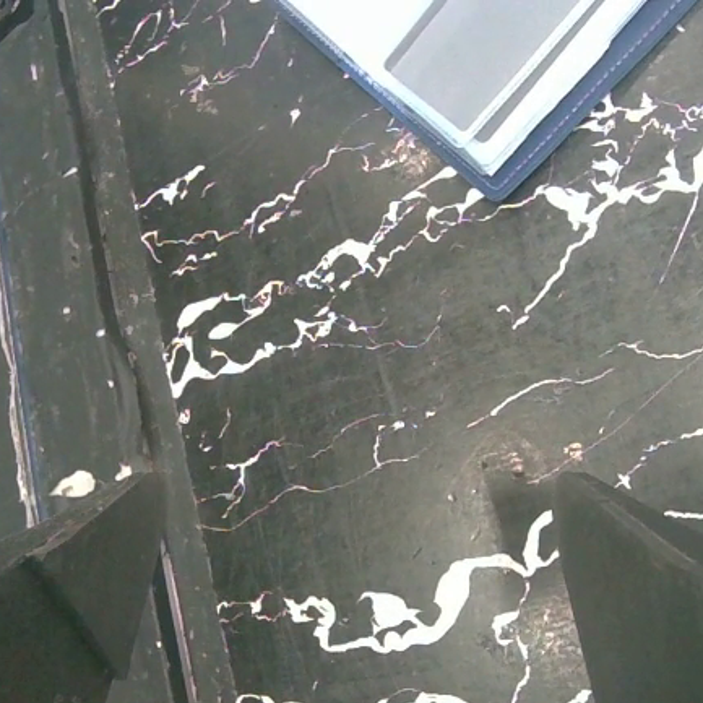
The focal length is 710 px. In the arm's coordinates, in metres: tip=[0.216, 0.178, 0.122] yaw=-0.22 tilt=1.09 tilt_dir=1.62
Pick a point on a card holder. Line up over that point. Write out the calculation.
Card holder: at (497, 69)
Where the gripper would land: (499, 494)
Offset right in the image ≈ 0.011 m
Offset up in the image ≈ 0.149 m
Image right, in the arm's axes = (cos(yaw), sin(yaw)) = (cos(-0.22), sin(-0.22)) = (0.976, -0.218)
Image up, in the arm's axes = (-sin(yaw), cos(yaw)) = (0.218, 0.976)
Move = offset right × image right + offset up × image up = 0.011 × (0.976, -0.218) + 0.149 × (0.218, 0.976) = (0.043, 0.143) m
Target = tip + move = (0.216, 0.178) + (0.043, 0.143) = (0.259, 0.321) m
Distance to move = √(0.043² + 0.143²) = 0.149 m
Lined up already (within 0.02 m)? 0.149 ≥ 0.02, so no
